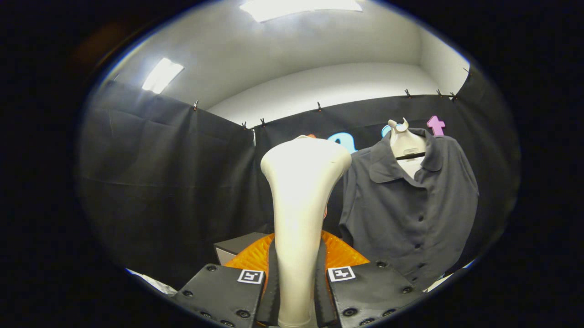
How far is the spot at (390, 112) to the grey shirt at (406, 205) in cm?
96.2 cm

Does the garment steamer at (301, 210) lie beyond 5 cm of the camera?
Yes

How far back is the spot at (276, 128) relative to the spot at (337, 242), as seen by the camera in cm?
126.5 cm

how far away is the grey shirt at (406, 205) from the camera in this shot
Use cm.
29.4 cm

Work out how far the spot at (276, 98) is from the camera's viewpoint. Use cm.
175.9 cm

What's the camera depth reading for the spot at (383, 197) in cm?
33.2 cm

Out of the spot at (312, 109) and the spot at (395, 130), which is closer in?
The spot at (395, 130)

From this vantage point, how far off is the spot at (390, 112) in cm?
89.2 cm

